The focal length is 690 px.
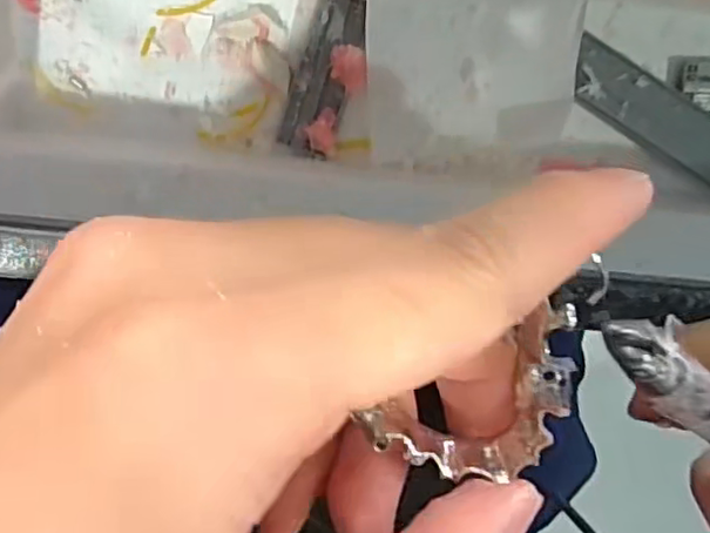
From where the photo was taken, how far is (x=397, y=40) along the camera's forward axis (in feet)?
0.804

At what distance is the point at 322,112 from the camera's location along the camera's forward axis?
257mm

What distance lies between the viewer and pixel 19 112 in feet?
0.784

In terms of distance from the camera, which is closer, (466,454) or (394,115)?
(466,454)

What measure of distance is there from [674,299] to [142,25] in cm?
19.6

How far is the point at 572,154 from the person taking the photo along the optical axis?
11.19 inches

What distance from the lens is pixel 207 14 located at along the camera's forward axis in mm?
243

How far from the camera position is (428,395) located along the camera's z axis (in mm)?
134

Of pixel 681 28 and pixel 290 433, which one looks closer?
pixel 290 433

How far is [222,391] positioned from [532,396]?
0.069 meters

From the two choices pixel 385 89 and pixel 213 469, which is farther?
pixel 385 89

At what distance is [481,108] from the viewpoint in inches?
10.35

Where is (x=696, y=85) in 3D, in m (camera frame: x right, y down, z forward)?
(0.131, -0.072, 0.283)

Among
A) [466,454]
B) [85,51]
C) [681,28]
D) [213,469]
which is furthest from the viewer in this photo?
[681,28]

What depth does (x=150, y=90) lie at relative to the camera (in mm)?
248

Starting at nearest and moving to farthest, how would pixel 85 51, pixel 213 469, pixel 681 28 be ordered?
1. pixel 213 469
2. pixel 85 51
3. pixel 681 28

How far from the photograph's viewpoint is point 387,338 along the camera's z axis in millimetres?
83

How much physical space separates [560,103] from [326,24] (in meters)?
0.091

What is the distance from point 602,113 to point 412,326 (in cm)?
22.3

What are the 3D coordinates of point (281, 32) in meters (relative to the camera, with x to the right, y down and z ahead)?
(-0.027, -0.088, 0.249)

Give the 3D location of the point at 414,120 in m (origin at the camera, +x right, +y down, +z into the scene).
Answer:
(0.022, -0.056, 0.263)

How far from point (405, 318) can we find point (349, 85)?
18.3cm

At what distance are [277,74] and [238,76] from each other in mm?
15
